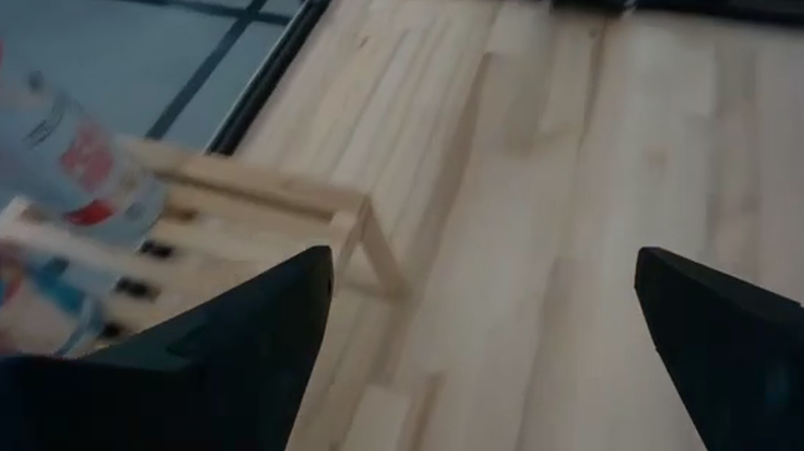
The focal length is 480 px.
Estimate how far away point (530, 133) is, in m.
0.55
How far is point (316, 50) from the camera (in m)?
0.64
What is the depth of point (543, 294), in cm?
44.7
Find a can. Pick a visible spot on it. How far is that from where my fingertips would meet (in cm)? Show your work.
Where the fingertips would meet: at (494, 273), depth ≈ 11.0 cm
Can: at (49, 151), depth ≈ 24.1 cm
Ahead = object depth - fingertip depth = 24.1 - 11.0 = 13.1 cm
Right of the fingertips ≈ -21.4 cm
Down from the fingertips ≈ -3.9 cm
Total distance = √(ahead² + right² + down²) = √(13.1² + (-21.4)² + (-3.9)²) = 25.4 cm
